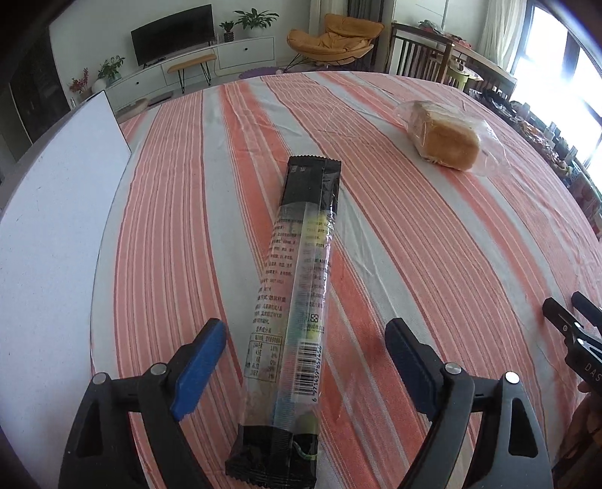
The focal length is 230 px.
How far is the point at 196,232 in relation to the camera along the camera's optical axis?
0.149m

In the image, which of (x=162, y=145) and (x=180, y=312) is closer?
(x=180, y=312)

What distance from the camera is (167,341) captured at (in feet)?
0.366

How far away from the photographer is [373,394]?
3.98 inches

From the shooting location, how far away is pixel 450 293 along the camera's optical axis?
0.129 m

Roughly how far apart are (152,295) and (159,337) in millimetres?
29

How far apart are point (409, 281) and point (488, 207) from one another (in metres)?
0.140

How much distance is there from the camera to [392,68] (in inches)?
60.53

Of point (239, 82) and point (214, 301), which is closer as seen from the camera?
point (214, 301)

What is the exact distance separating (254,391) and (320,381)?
33 mm

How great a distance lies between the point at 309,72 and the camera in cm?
34.5

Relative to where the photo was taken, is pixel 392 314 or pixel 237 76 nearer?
pixel 392 314

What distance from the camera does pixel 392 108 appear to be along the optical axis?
0.264 metres

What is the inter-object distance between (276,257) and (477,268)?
14.6 centimetres

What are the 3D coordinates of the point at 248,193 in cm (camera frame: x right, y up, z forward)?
(-4.2, 4.9, 16.7)

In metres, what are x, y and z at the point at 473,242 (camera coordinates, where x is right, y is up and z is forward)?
(0.136, 0.013, 0.150)

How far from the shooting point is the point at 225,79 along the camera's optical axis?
65.02 inches

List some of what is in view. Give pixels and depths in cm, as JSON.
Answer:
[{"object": "long snack packet", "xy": [297, 301], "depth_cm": 11.6}, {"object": "striped tablecloth", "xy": [433, 245], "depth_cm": 14.7}]
